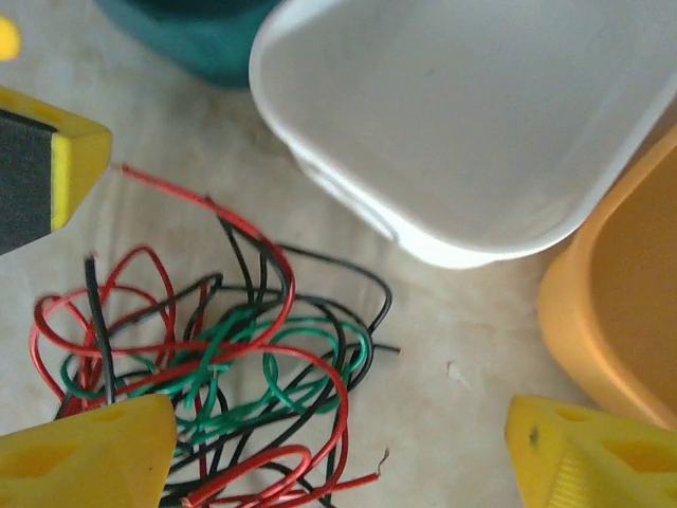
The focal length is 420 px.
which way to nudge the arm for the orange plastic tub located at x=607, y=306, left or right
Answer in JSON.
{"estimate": "right"}

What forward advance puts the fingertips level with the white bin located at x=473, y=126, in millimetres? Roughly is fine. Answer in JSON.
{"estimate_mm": 181}

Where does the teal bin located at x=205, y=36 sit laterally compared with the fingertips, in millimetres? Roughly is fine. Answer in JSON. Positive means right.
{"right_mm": -63}

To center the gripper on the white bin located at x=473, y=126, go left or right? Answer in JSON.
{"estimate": "right"}

